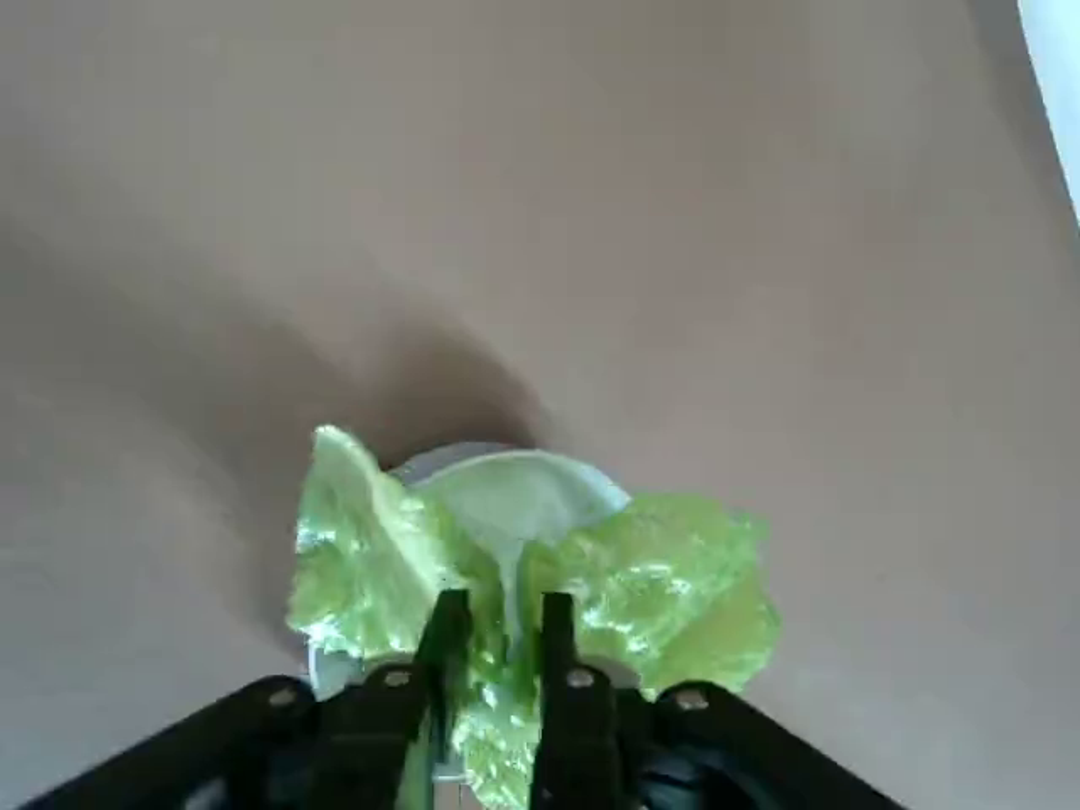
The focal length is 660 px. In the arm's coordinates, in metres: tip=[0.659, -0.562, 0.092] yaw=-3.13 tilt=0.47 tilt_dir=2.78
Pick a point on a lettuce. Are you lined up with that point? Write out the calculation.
Lettuce: at (667, 581)
Going straight down, the gripper lands at: (508, 626)
Gap right in the image ≈ 0.035 m
Gap up in the image ≈ 0.011 m
Image right, in the arm's axes = (cos(yaw), sin(yaw)) = (cos(-3.13), sin(-3.13)) = (-1.000, -0.012)
Image up, in the arm's axes = (-sin(yaw), cos(yaw)) = (0.012, -1.000)
Move = gap right × image right + gap up × image up = 0.035 × (-1.000, -0.012) + 0.011 × (0.012, -1.000) = (-0.035, -0.011) m
New position = tip + move = (0.659, -0.562) + (-0.035, -0.011) = (0.624, -0.573) m
Distance to move = √((-0.035)² + (-0.011)²) = 0.037 m
Lined up (within 0.02 m)? 0.037 ≥ 0.02, so no
